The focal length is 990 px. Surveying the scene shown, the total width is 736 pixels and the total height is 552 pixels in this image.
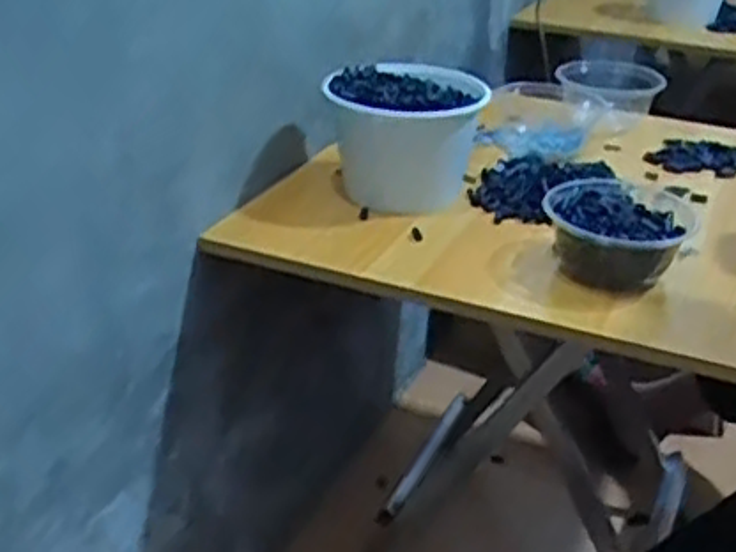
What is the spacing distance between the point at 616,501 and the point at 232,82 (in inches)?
31.08

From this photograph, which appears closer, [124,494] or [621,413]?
[124,494]

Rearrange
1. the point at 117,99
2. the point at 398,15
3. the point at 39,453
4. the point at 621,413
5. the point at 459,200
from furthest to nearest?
the point at 621,413 > the point at 398,15 > the point at 459,200 > the point at 117,99 > the point at 39,453

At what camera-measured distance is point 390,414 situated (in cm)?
155.9

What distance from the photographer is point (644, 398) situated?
135.1 cm

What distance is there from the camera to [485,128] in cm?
115.3

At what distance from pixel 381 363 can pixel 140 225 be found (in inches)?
25.04

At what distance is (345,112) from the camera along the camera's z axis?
0.917 meters

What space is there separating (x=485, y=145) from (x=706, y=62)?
0.705 meters

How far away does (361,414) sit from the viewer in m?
1.561

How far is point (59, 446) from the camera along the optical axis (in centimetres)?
82.8

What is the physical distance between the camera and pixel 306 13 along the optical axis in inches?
41.72

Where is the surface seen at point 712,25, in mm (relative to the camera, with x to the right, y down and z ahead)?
(557, -405, 1587)

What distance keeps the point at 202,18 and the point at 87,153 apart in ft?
0.660

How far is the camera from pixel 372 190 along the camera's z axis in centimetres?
94.4

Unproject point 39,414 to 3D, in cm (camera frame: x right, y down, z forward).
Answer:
(-27.1, 11.5, 81.7)

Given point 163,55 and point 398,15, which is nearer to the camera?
point 163,55

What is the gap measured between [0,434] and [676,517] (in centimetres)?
89.3

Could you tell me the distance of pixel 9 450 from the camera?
79.5 centimetres

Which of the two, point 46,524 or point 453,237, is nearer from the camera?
point 46,524

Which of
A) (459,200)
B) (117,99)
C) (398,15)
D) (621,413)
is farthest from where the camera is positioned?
(621,413)

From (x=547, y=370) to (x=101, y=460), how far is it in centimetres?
70.8

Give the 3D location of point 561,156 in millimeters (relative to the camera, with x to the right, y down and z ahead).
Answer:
(215, -132, 1089)
